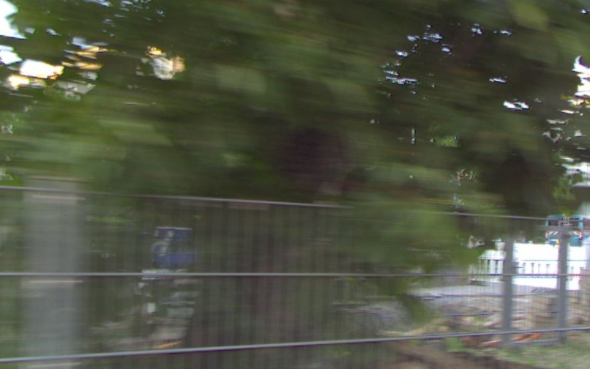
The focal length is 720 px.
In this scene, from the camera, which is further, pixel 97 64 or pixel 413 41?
pixel 413 41

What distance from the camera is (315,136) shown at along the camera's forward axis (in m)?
2.19

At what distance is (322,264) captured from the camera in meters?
2.46

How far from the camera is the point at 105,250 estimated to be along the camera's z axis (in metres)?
2.09

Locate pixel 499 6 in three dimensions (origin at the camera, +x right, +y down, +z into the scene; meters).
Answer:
(0.63, -0.53, 2.30)

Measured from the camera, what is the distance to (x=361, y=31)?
244cm

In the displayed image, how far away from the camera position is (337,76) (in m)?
2.22

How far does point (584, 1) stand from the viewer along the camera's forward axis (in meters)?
2.30

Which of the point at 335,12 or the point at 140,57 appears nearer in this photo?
the point at 140,57

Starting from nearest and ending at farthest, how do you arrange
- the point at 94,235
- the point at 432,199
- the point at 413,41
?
the point at 94,235 < the point at 432,199 < the point at 413,41

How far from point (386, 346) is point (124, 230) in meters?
2.48

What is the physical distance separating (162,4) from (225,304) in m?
1.55

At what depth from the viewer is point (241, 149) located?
2.20m

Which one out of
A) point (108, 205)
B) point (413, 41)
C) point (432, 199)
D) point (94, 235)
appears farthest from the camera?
point (413, 41)

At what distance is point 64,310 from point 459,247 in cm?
120

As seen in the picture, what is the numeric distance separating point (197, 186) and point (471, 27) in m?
0.99

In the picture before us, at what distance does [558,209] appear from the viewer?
2951 mm

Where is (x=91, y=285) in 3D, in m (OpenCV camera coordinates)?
(-0.63, 0.30, 2.20)

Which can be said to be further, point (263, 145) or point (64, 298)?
point (263, 145)

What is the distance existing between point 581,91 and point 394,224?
934 mm

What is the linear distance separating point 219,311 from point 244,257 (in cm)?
37

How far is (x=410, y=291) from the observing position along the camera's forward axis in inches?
93.0

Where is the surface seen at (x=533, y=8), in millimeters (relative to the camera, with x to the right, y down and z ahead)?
(760, -538, 2378)
